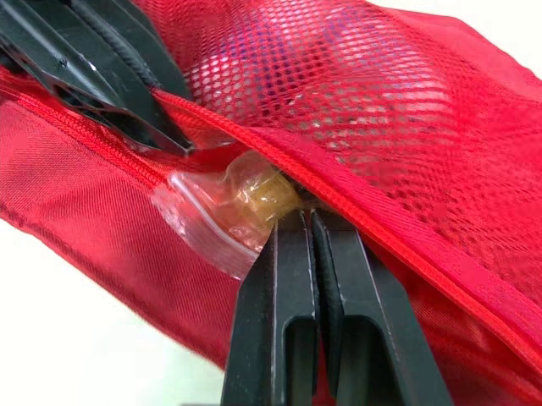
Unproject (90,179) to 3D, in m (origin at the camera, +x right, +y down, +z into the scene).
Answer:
(-0.063, -0.008, 0.114)

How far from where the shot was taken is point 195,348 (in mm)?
97

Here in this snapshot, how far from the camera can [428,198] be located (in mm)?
99

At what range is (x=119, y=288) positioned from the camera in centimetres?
10.2

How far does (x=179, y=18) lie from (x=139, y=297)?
10.7 centimetres

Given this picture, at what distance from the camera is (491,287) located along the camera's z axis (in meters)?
0.076

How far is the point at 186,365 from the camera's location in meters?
0.096

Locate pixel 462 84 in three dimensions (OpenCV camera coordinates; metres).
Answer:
(0.073, -0.045, 0.125)

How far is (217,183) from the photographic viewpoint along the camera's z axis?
0.346ft

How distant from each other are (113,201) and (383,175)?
3.47 inches

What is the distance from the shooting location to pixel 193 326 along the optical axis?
0.325 feet

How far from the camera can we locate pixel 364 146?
0.102 m

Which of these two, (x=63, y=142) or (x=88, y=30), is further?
(x=63, y=142)

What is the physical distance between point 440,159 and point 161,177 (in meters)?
0.092

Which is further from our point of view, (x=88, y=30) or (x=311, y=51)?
(x=311, y=51)

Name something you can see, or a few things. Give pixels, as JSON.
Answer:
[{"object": "clear packet", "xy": [215, 208]}]

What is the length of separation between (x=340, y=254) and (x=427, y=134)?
0.208 feet
